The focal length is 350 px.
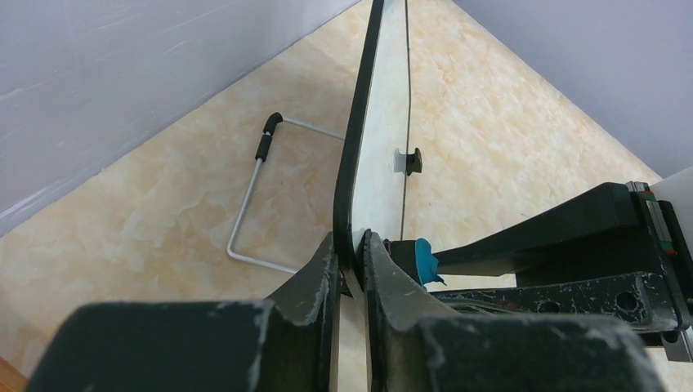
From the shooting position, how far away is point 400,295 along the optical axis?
3.28 inches

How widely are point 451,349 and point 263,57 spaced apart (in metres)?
0.402

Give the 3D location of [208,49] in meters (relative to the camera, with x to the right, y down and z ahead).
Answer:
(-0.123, -0.126, 0.300)

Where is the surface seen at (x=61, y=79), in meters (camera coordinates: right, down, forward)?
(-0.171, -0.069, 0.205)

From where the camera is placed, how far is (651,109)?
27.48 inches

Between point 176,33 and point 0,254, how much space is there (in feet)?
0.613

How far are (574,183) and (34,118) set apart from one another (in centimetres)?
63.1

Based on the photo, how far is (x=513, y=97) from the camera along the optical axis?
58.8cm

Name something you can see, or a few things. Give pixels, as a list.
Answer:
- bent wire stand [247,199]

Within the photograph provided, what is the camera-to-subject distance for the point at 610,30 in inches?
25.56

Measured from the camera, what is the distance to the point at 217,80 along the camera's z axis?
1.109 feet

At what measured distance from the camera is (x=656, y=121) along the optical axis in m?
0.708

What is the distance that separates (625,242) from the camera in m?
0.159

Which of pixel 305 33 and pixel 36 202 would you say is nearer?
pixel 36 202

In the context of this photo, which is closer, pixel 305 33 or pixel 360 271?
pixel 360 271

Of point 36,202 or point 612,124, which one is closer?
point 36,202

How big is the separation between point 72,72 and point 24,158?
0.204ft

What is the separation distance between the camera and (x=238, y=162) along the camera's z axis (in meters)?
0.322
